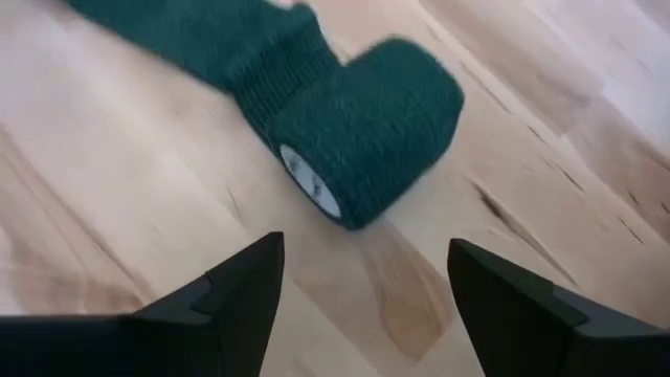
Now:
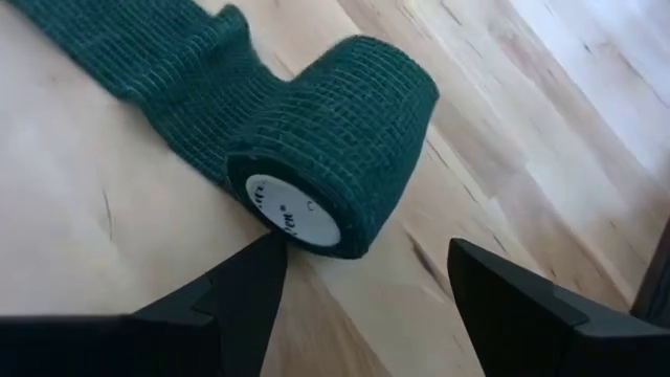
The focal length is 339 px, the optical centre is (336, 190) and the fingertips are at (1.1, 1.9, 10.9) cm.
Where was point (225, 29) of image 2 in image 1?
[296, 21]
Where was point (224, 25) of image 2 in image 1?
[295, 18]
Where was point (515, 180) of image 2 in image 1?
[589, 112]
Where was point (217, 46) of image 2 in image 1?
[288, 35]
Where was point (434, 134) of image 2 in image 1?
[490, 79]
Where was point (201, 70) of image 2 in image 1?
[276, 55]
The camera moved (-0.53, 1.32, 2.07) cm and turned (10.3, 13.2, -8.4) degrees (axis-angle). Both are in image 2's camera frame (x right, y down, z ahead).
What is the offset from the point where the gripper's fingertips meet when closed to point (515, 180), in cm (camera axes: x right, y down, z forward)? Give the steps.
Match in image 1: (589, 112)
Lens distortion: small
With the camera's turn undone = (589, 112) rotated by (-10.3, -13.2, 8.4) degrees = (484, 207)
Shift in x = 484 − 515 = -31 px
Pixels from centre = 484 − 336 = 148 px
Depth = (focal length × move right − pixels from centre × move ahead) / shift = (339 × (-0.53) − 148 × 2.07) / (-31) = (-179.67 − 306.36) / (-31) = -486.03 / (-31) = 15.7 cm
Right of the camera = (x − centre x) × depth / focal length = (515 − 336) × 15.7 / 339 = 8.3 cm
Down from the camera = (y − centre y) × depth / focal length = (180 − 190) × 15.7 / 339 = -0.5 cm
From the fingertips = (right, down, depth) − fingertips = (8.3, -0.5, 15.7) − (1.1, 1.9, 10.9) = (7.2, -2.4, 4.8) cm
Would the fingertips close on that exact spot? no
